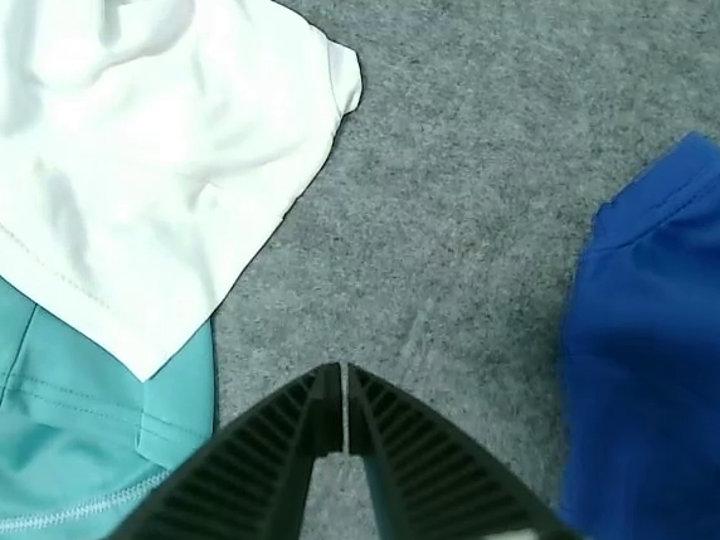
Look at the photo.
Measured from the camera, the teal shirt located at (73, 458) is 266 millimeters away.
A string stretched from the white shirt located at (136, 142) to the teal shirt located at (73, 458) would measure 151 millimeters.
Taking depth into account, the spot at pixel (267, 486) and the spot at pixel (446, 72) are 256 millimeters apart.
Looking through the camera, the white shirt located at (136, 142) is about 274 millimeters away.
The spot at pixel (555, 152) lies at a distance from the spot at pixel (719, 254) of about 88 millimeters.
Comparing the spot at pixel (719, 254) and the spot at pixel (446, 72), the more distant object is the spot at pixel (446, 72).
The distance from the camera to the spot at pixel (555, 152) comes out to 284 millimeters.
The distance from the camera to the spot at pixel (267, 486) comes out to 91 millimeters.
